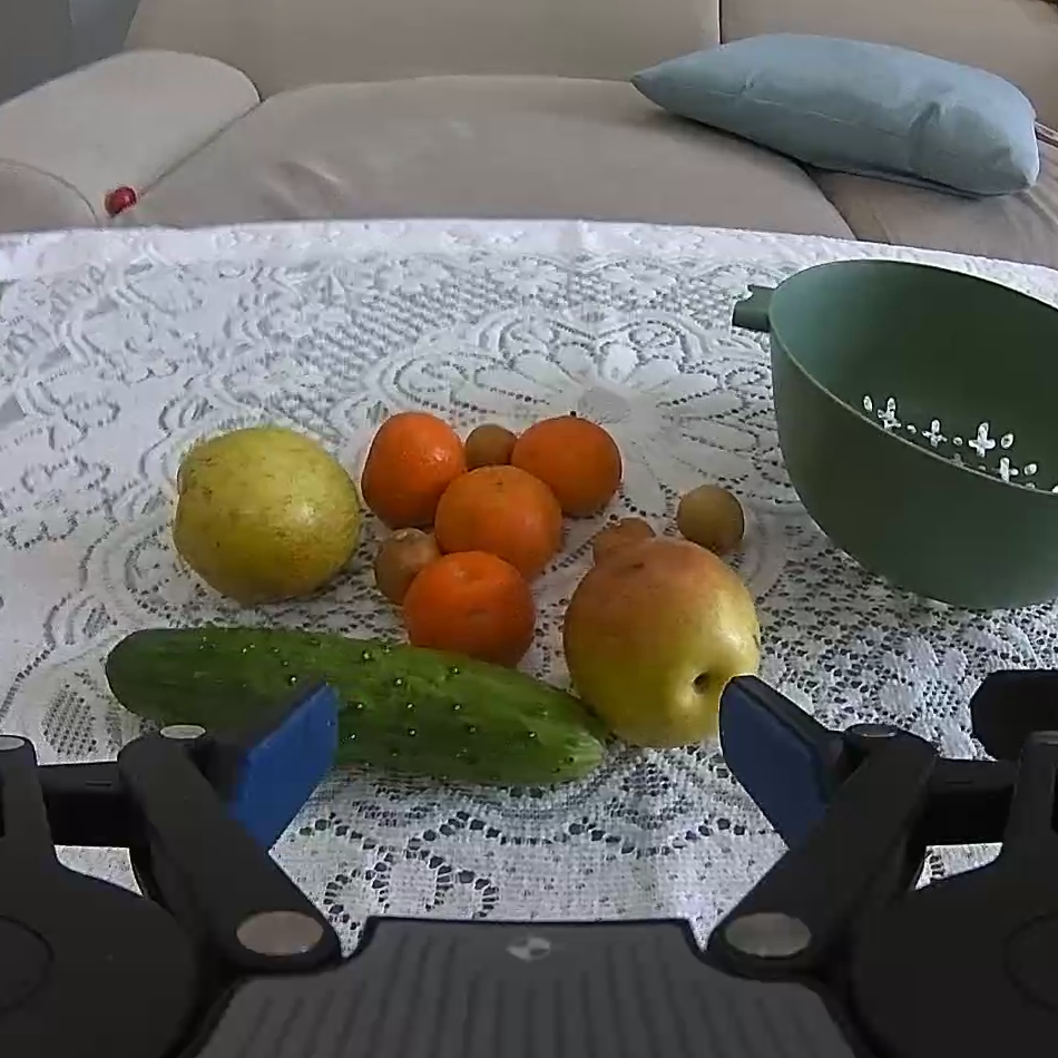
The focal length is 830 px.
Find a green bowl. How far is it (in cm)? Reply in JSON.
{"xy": [1026, 447], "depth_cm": 36.8}
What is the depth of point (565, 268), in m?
0.547
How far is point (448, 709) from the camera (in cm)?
22.3
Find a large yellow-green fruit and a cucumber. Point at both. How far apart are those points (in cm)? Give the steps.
Large yellow-green fruit: pixel (265, 507), depth ~ 26.8 cm
Cucumber: pixel (420, 713), depth ~ 22.3 cm
Offset in the image plane ~ 8.0 cm
Depth offset = 26.8 - 22.3 = 4.5 cm
Straight-line distance = sqrt(offset in the image plane**2 + depth offset**2) = sqrt(8.0**2 + 4.5**2) = 9.2 cm
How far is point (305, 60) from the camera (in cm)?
115.2
